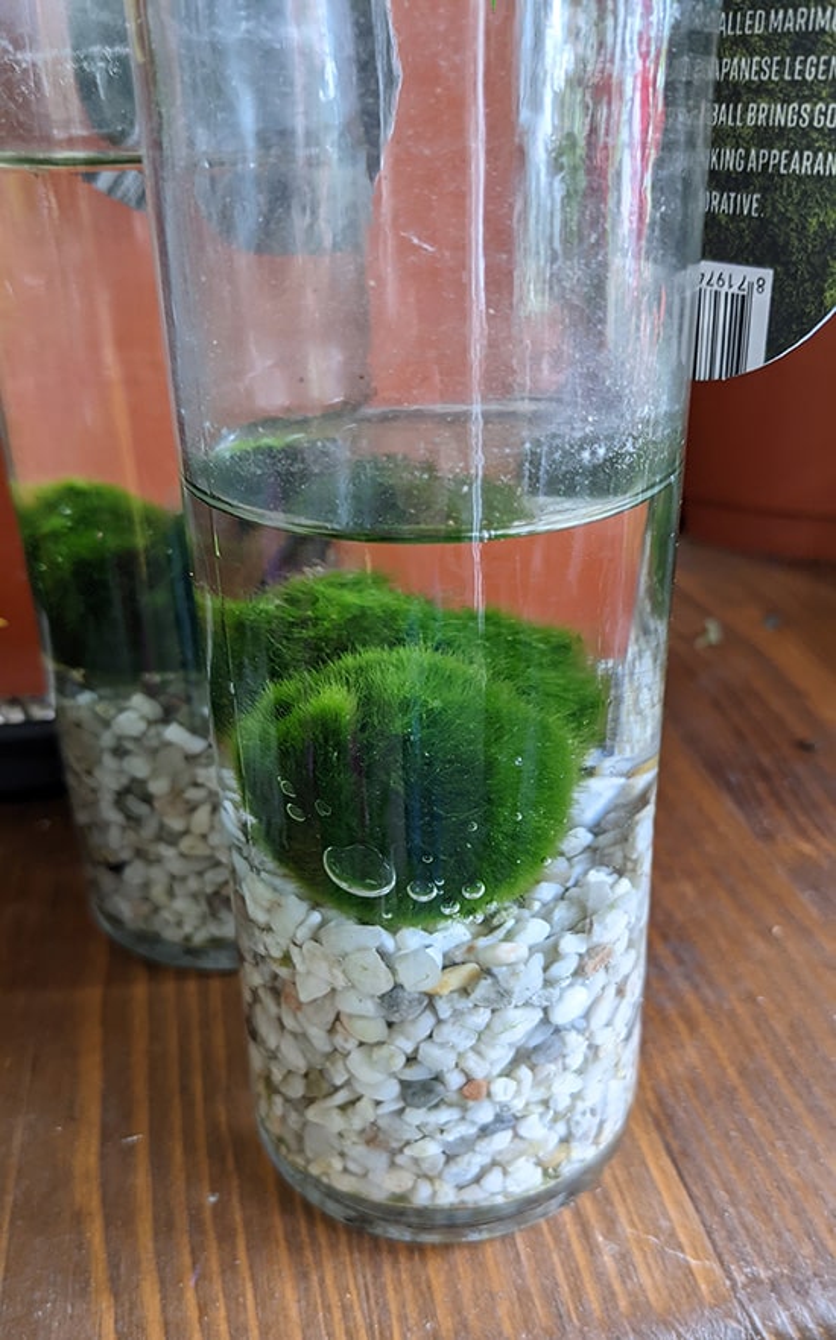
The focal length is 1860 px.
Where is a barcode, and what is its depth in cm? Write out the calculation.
Position in the image: (731, 319)
Edges: (721, 379), (739, 266)
Span in the image = √((739 − 721)² + (379 − 266)²) = 114 px
True span ≈ 2.0 cm
Distance = focal length × true span / span in the image = 1860 × 2.0 / 114 = 32.6 cm
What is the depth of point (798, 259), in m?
0.317
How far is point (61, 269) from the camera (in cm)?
34.0
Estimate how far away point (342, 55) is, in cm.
26.6
